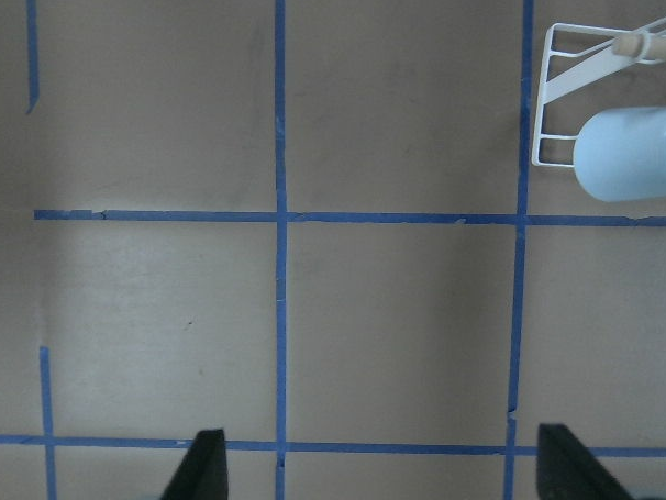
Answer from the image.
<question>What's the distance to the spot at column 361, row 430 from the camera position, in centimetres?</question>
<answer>52.9 centimetres</answer>
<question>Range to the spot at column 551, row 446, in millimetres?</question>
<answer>134 millimetres</answer>
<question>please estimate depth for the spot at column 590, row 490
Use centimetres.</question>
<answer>11.2 centimetres</answer>
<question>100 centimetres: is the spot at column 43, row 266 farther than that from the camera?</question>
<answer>no</answer>
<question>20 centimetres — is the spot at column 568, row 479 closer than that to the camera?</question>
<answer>yes</answer>
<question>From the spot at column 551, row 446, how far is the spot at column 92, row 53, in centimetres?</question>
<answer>53.2 centimetres</answer>
